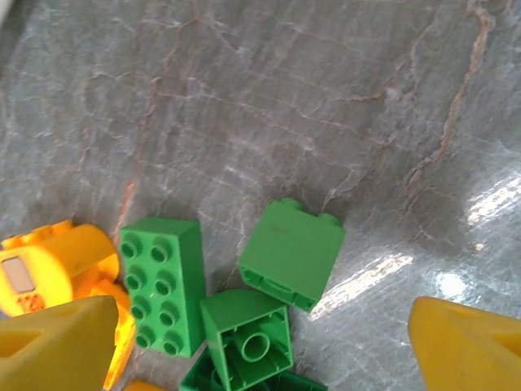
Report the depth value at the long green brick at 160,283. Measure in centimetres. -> 14.4 centimetres
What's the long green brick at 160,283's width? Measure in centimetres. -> 3.5 centimetres
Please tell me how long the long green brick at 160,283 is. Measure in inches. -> 2.6 inches
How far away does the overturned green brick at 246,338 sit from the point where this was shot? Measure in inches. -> 5.3 inches
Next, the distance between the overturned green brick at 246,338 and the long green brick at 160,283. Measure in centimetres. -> 4.5 centimetres
